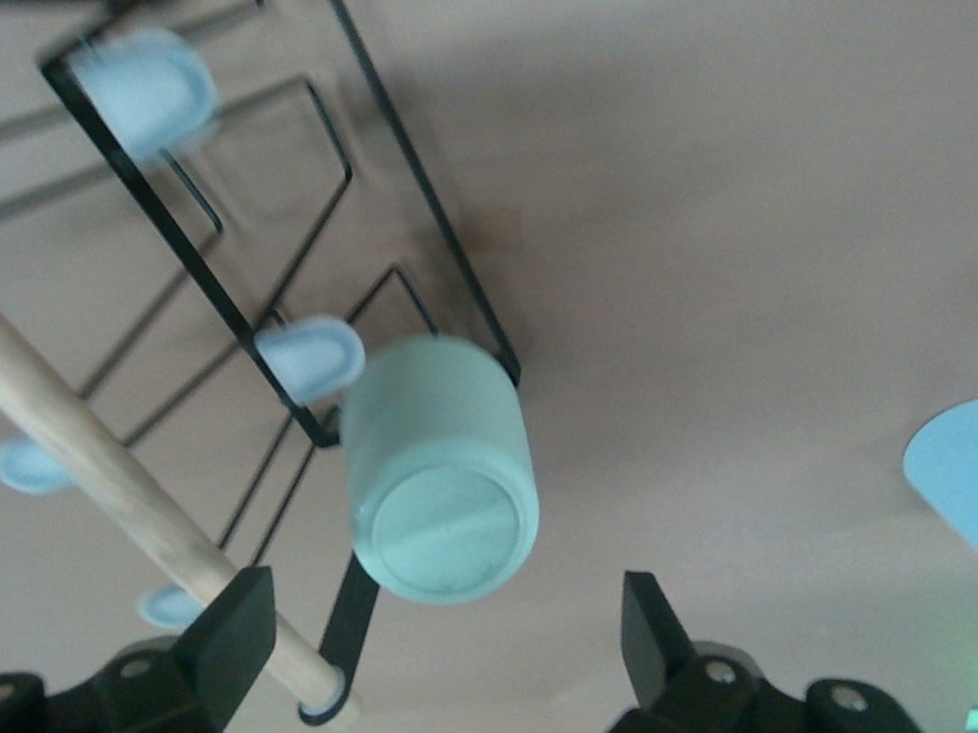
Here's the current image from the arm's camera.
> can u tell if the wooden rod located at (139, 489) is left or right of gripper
left
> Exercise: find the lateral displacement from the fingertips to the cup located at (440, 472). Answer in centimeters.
0.6 centimetres left
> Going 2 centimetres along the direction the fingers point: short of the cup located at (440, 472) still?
yes
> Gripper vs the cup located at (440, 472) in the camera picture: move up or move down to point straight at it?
up
